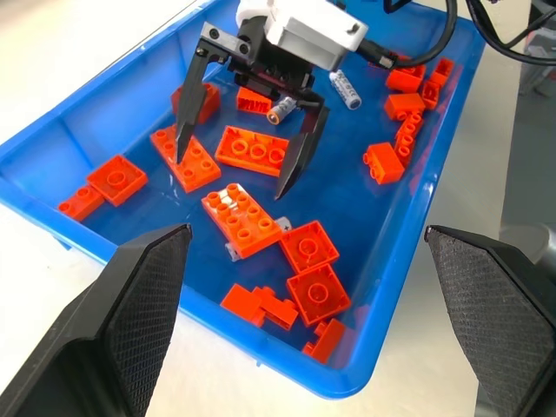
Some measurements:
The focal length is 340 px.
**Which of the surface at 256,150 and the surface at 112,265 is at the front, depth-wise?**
It's the surface at 112,265.

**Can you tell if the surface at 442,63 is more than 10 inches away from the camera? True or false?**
true

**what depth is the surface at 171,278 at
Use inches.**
Around 3.4 inches.

